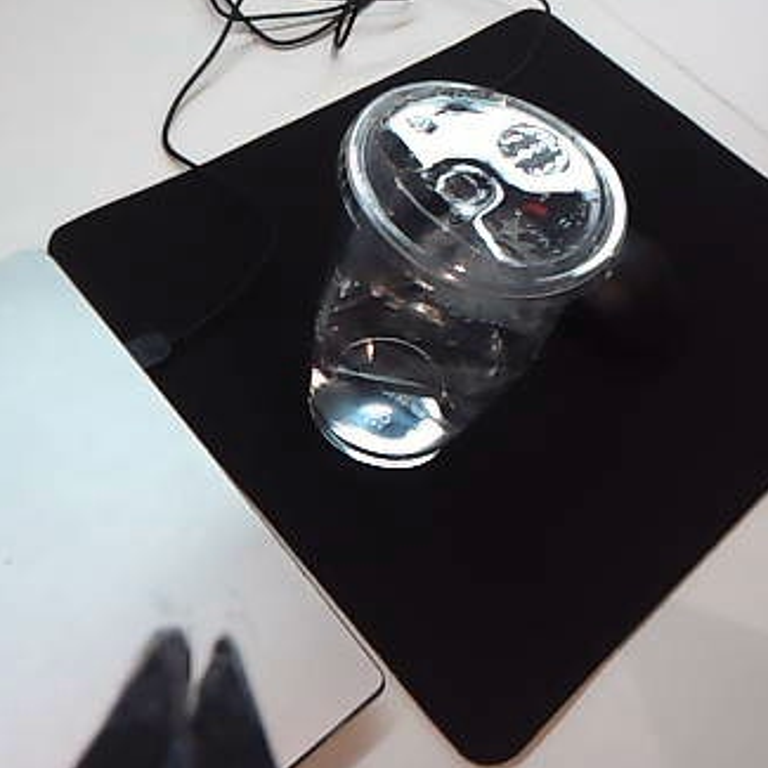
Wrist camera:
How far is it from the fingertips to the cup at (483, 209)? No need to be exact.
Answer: Approximately 26 cm
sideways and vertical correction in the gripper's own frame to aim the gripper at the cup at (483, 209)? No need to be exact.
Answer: Right by 7 cm and down by 8 cm
